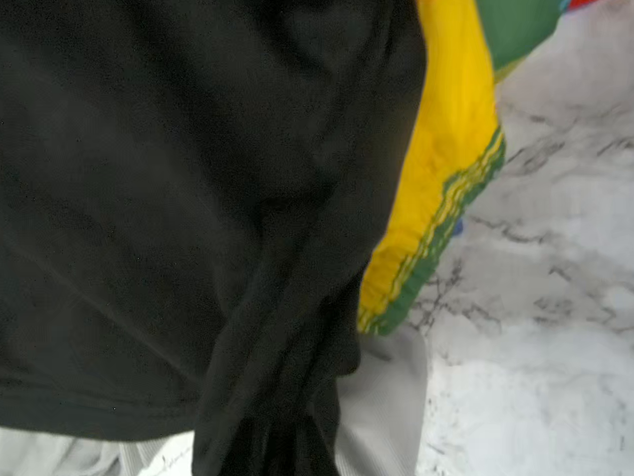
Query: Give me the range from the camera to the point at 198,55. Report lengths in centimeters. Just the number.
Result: 8.0
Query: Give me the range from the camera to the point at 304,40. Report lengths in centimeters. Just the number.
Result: 8.7
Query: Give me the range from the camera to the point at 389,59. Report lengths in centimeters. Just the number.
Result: 9.2
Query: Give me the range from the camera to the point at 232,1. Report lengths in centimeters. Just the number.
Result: 7.8
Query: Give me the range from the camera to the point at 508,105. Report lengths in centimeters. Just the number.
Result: 16.6
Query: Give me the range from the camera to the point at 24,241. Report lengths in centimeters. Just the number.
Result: 8.2
